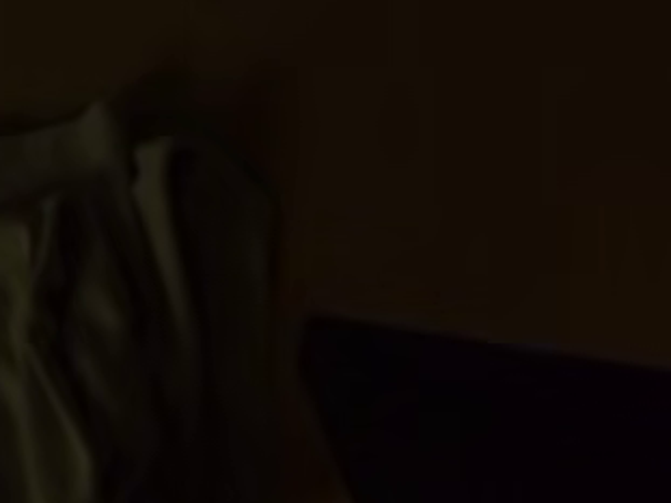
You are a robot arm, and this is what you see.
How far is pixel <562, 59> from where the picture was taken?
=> 30.7 centimetres
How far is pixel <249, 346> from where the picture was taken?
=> 29.4 centimetres
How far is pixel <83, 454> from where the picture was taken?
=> 27.5 centimetres
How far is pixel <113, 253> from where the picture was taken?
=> 28.7 centimetres
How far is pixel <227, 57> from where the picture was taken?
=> 30.5 centimetres
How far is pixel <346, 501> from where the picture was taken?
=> 29.5 centimetres
